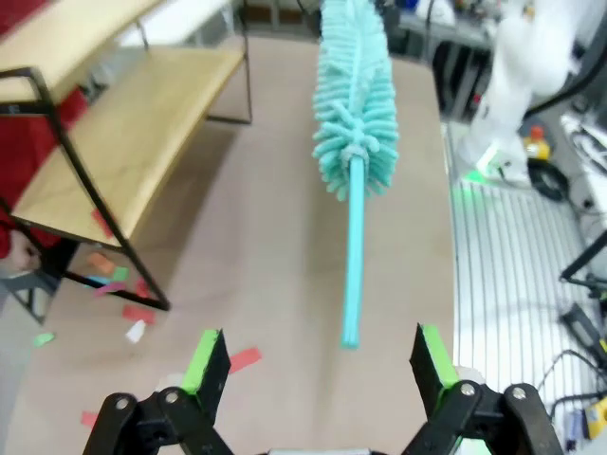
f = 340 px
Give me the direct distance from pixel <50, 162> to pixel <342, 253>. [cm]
44.0 cm
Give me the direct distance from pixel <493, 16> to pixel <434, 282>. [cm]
196.4 cm
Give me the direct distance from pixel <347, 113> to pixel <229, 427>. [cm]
36.6 cm
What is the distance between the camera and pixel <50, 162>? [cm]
36.1 cm
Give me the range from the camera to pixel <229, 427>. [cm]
36.2 cm
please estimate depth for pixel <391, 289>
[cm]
48.2 cm
